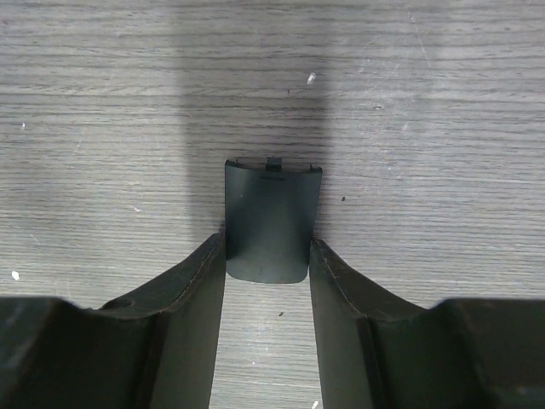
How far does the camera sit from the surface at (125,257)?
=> That's 15.9 cm.
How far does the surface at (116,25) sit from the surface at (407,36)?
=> They're about 9.8 cm apart.
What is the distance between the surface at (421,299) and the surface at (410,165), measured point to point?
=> Straight line: 7.2 cm.
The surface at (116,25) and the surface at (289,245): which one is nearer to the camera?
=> The surface at (116,25) is in front.
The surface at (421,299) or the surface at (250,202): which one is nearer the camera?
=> The surface at (250,202) is nearer the lens.
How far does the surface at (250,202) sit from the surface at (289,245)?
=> Best guess: 2.6 cm.
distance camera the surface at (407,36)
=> 10.9 cm.
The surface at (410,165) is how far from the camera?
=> 13.0 cm from the camera.
